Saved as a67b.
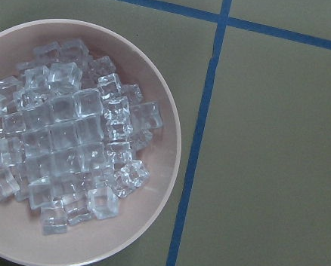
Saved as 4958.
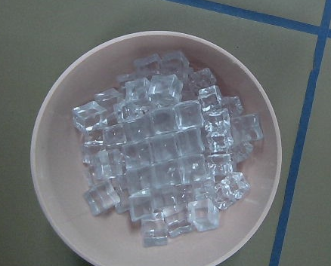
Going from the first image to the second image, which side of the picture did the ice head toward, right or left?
right
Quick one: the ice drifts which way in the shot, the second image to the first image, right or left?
left
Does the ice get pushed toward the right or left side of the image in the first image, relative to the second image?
left
